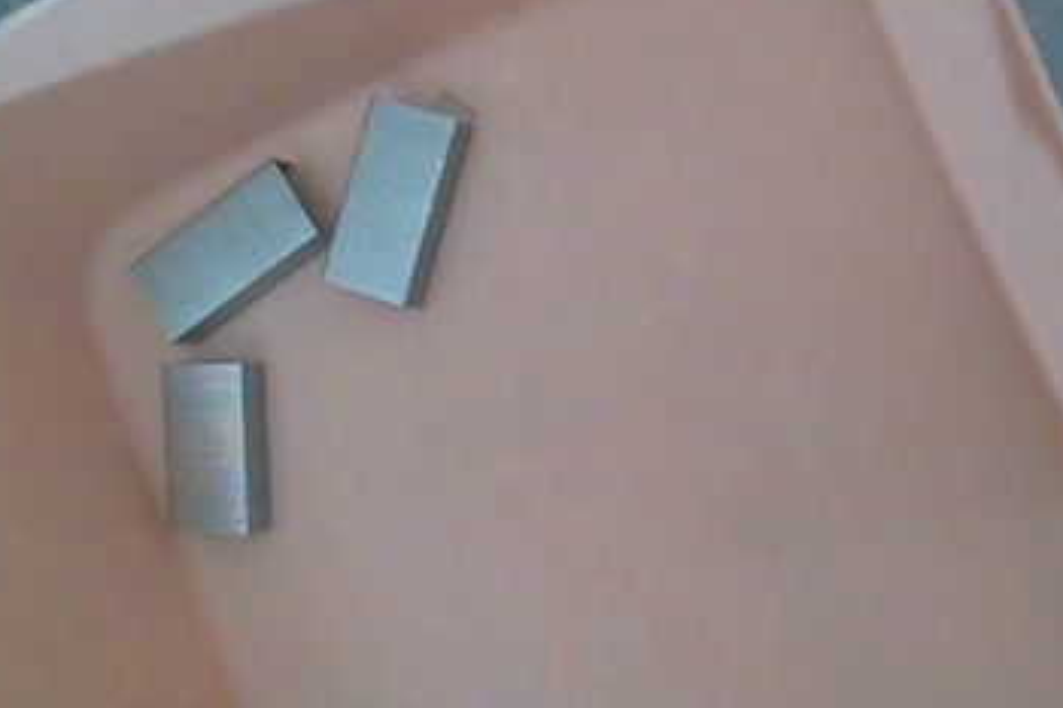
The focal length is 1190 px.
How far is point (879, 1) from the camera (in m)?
0.146
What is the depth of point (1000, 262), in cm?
14.6
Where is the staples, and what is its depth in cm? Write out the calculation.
Location: (226, 253)
Endpoints: (154, 310), (300, 200)
Size in the image = sqrt((300 - 154)^2 + (310 - 200)^2) = 183 px
Actual size: about 2.6 cm
Distance from the camera = focal length * actual size / size in the image = 1190 * 2.6 / 183 = 16.9 cm
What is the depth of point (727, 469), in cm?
15.6
